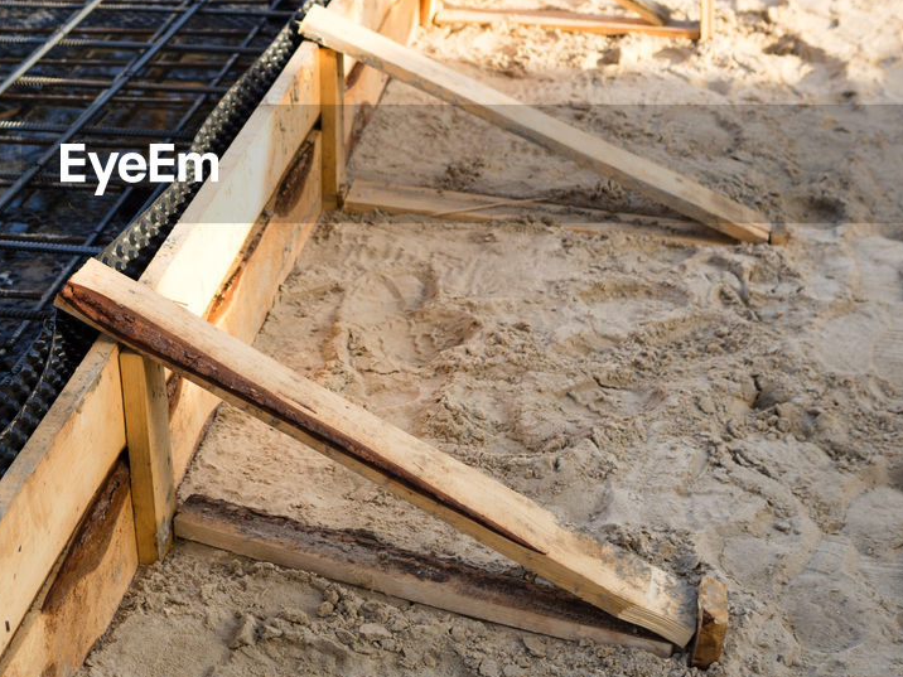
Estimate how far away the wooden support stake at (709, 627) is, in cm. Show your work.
Edge pixels: (716, 578), (705, 667)
True size ≈ 16.6 cm
Apparent size = √((716 − 705)² + (667 − 578)²) = 90 px
Focal length ≈ 1360 px
Distance = focal length × true size ÷ apparent size = 1360 × 16.6 ÷ 90 = 250.8 cm
